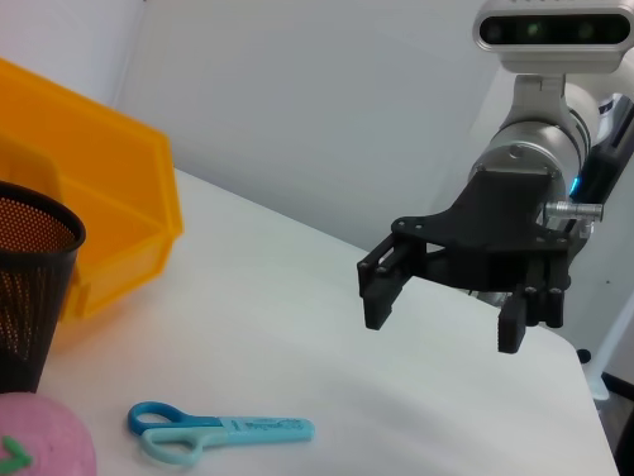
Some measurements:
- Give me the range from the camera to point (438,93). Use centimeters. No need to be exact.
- 84 cm.
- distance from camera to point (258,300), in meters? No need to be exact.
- The camera is 0.64 m from point (258,300).
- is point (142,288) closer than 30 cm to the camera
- no
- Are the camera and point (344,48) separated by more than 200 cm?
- no
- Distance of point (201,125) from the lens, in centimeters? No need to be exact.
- The depth is 89 cm.
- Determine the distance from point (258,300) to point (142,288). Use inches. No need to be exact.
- 4 in or so.
